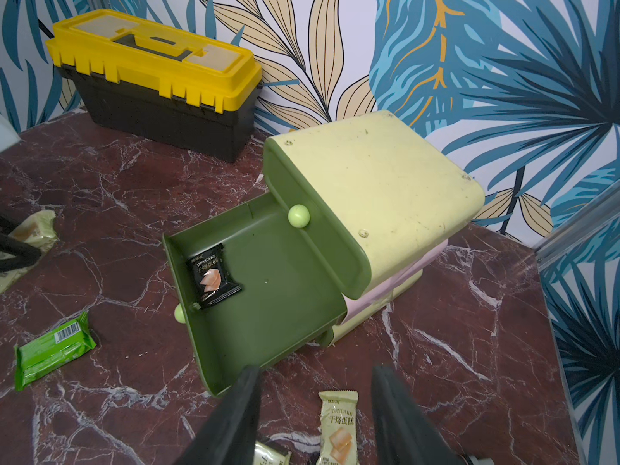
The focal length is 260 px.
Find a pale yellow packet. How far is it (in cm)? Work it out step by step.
Location: (338, 426)
Edges: (320, 427), (356, 427)
Span in pixels = 356 - 320 = 36 px
Real span ≈ 4.5 cm
Depth = focal length · real span / span in pixels = 260 · 4.5 / 36 = 32.5 cm
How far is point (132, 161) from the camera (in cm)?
54.9
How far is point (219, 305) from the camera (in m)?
0.345
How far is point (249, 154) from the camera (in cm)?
63.6
